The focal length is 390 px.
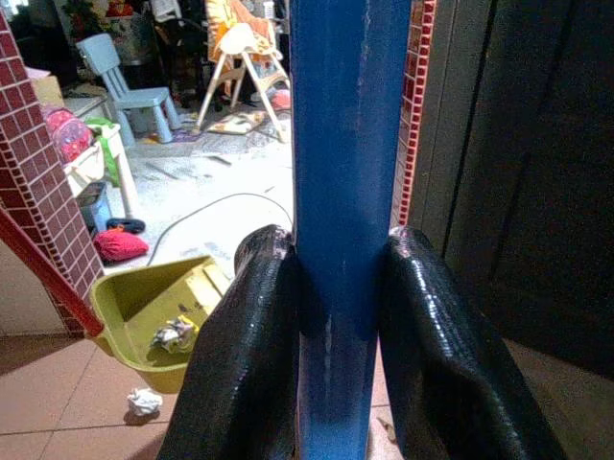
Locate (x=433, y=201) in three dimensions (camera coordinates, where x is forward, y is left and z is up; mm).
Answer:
(1001, -321, 61)

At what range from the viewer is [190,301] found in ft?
2.658

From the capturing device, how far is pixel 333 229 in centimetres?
7.7

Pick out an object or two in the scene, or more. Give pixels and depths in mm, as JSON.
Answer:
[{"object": "blue broom handle", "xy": [347, 153], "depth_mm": 72}]

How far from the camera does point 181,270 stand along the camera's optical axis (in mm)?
841

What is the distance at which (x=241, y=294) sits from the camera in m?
0.070

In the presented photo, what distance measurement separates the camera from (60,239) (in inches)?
40.41

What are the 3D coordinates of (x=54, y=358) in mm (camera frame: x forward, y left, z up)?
(1078, 705, -371)

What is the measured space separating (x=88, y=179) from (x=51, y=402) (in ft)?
2.211

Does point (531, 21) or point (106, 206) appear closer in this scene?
point (531, 21)

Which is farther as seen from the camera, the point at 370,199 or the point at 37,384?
the point at 37,384

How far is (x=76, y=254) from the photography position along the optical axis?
1.094 metres

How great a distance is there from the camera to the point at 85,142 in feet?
4.192

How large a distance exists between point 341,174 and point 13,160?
1.050 m

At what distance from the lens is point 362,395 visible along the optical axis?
10.3 centimetres

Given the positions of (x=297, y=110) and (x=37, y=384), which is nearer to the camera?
(x=297, y=110)

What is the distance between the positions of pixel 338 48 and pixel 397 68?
1.2 centimetres

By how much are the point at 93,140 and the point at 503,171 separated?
4.236 ft
